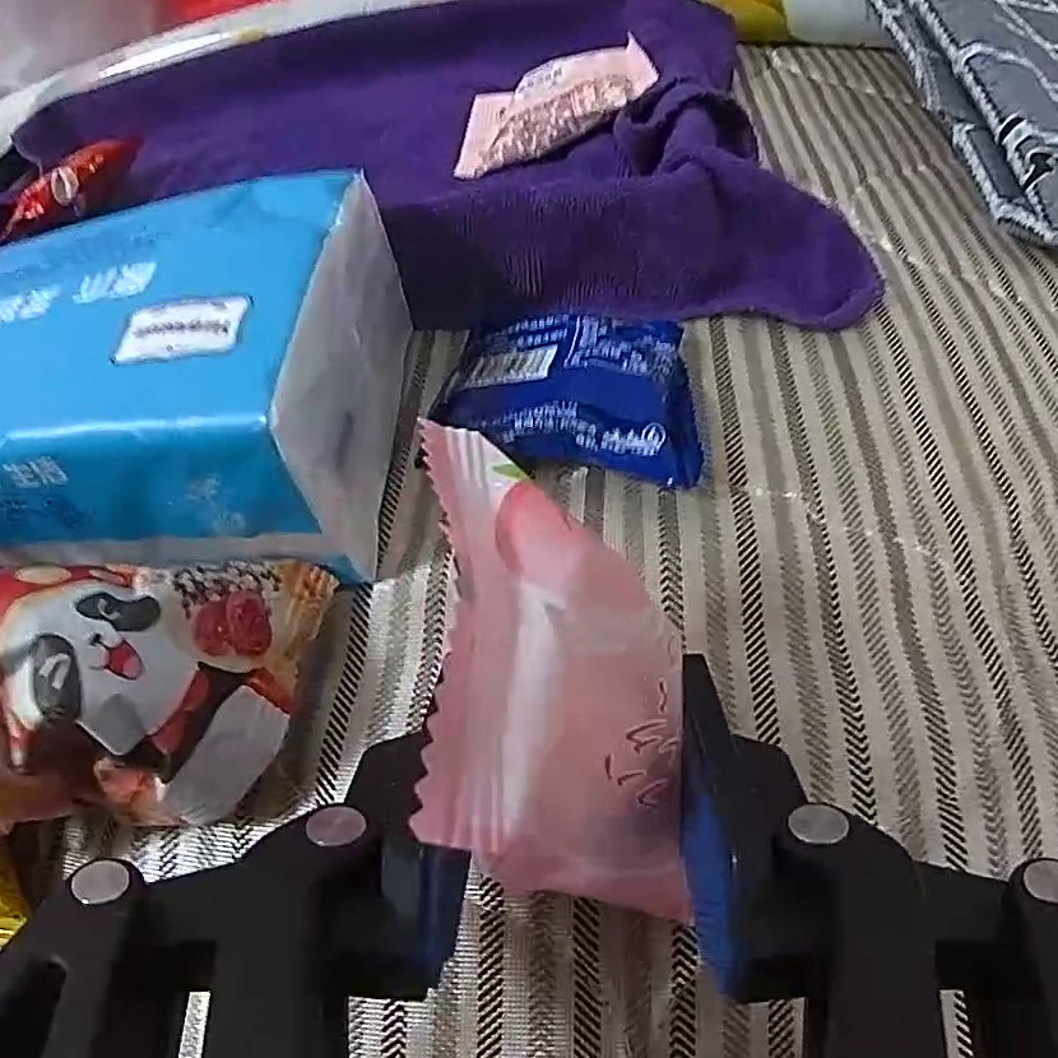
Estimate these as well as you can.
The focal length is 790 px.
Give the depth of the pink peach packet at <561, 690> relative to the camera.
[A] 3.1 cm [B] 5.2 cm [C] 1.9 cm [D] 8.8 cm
D

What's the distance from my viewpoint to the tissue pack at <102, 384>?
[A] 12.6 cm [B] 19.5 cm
A

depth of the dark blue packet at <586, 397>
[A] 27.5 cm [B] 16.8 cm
B

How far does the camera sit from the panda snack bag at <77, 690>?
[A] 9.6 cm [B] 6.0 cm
A

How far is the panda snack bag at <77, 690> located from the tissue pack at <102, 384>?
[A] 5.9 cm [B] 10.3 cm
A

